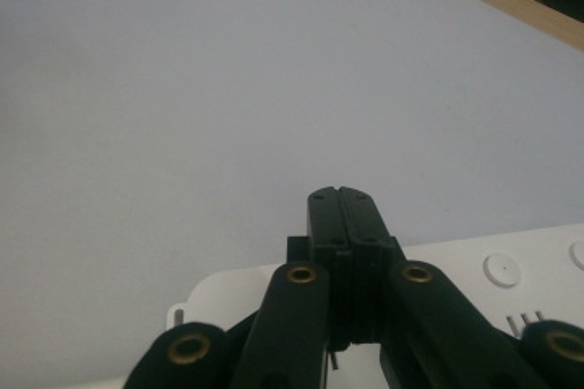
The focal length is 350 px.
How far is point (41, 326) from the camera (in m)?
0.15
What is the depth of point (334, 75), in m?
0.26
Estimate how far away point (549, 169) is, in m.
0.23
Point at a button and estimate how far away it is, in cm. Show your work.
Pixel: (502, 271)
Opposite edges: (485, 271), (519, 271)
Apparent size = 519 - 485 = 34 px
Actual size: about 1.5 cm
Depth = focal length * actual size / apparent size = 350 * 1.5 / 34 = 15.4 cm
